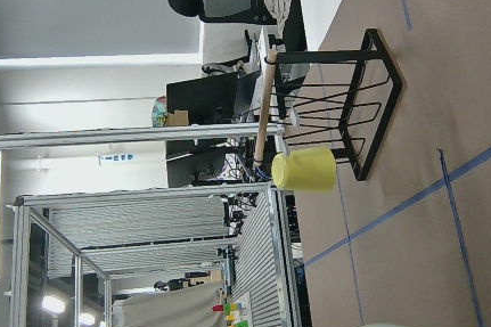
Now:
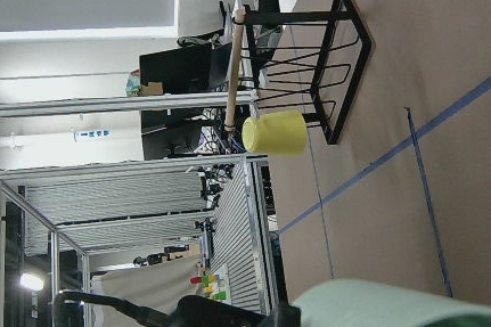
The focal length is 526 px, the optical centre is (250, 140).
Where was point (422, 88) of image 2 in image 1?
[454, 131]
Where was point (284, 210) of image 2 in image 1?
[310, 244]
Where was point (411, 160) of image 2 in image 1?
[444, 201]
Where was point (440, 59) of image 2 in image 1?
[473, 104]
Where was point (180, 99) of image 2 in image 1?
[207, 130]
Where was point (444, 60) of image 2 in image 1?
[478, 105]
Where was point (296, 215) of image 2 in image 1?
[323, 249]
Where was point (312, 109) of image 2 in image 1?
[341, 145]
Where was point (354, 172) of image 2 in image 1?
[384, 210]
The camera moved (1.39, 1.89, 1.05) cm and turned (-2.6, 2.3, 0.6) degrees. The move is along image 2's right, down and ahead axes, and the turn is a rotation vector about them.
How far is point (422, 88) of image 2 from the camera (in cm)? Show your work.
Match in image 1: (454, 131)
Lens distortion: small
Corrected for the turn = (454, 131) rotated by (2.6, -2.3, -0.6) degrees = (430, 105)
Disparity in y = 105 - 88 = 17 px
Pixels from centre = 105 - 140 = -35 px
Depth = (focal length × move down - pixels from centre × move ahead) / disparity = (526 × 1.89 - (-35) × 1.05) / 17 = (994.14 - (-36.75)) / 17 = 1030.89 / 17 = 60.6 cm
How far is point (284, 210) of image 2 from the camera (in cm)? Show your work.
Match in image 1: (310, 244)
Lens distortion: small
Corrected for the turn = (310, 244) rotated by (2.6, -2.3, -0.6) degrees = (289, 219)
Disparity in y = 219 - 210 = 9 px, too small to triangulate
Depth ≈ 129.4 cm
